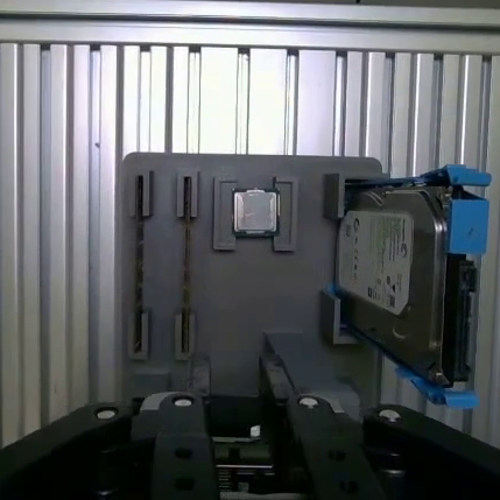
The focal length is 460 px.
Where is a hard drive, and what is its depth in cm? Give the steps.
Position in the image: (399, 273)
Endpoints: (397, 362), (415, 185)
Size in the image = √((415 - 397)² + (362 - 185)²) = 178 px
True size ≈ 10.3 cm
Distance = focal length · true size / size in the image = 460 · 10.3 / 178 = 26.6 cm
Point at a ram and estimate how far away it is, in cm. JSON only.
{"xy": [188, 277], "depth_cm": 36.7}
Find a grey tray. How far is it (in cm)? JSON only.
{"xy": [294, 290], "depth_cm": 37.1}
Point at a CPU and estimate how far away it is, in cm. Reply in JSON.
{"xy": [254, 211], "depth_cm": 35.6}
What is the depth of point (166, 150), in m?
0.371
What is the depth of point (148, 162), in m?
0.364
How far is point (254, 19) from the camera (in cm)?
36.5
